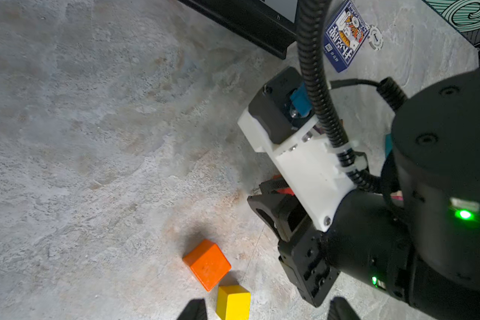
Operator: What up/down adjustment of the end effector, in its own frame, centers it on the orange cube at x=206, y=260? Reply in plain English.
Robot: The up/down move of the end effector in its own frame that lines it up with the orange cube at x=206, y=260 is 3.3 inches down.
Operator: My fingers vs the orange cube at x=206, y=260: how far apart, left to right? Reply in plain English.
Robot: 2.1 inches to the left, approximately.
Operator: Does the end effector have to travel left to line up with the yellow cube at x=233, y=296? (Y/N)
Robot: Y
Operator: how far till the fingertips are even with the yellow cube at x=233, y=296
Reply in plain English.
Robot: Roughly 4.0 inches.
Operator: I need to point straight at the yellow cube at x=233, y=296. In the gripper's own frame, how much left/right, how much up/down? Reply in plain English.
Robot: Move the gripper 1.2 inches to the left and 4.9 inches down.
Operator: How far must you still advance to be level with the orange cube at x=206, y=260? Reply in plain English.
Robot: 4.1 inches from the fingertips.
